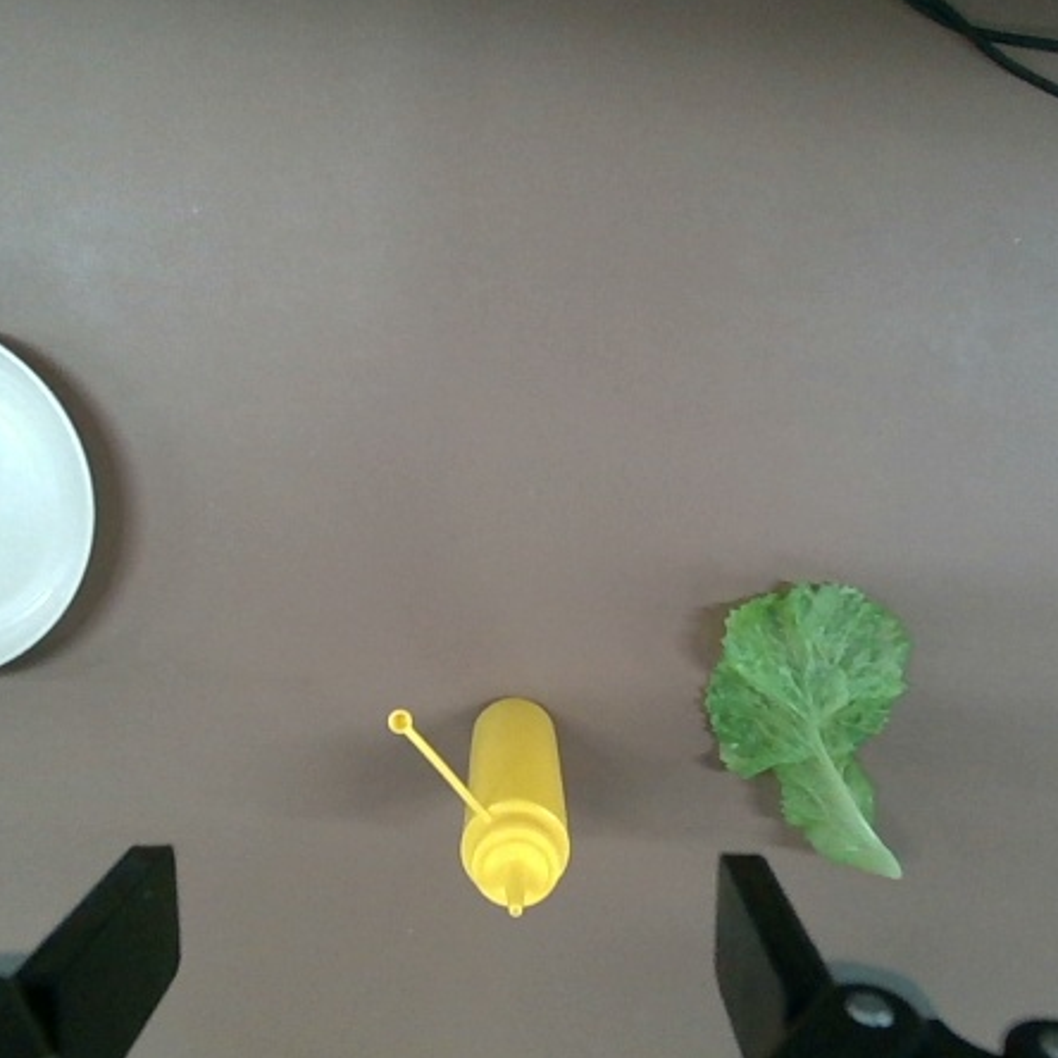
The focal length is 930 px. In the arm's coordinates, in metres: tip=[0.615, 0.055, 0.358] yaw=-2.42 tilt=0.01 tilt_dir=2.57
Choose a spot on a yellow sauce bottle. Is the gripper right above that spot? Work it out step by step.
Yellow sauce bottle: pixel (518, 844)
Where the gripper would land: (488, 562)
Error right in the image: about 0.013 m
Error up in the image: about -0.098 m
Image right, in the arm's axes = (cos(yaw), sin(yaw)) = (cos(-2.42), sin(-2.42)) = (-0.751, -0.661)
Image up, in the arm's axes = (-sin(yaw), cos(yaw)) = (0.661, -0.751)
Move = error right * image right + error up * image up = 0.013 * (-0.751, -0.661) + (-0.098) * (0.661, -0.751) = (-0.075, 0.065) m
Target = tip + move = (0.615, 0.055) + (-0.075, 0.065) = (0.540, 0.120) m
Length of the move = sqrt((-0.075)^2 + 0.065^2) = 0.099 m
Lined up (within 0.02 m)? 0.099 >= 0.02, so no
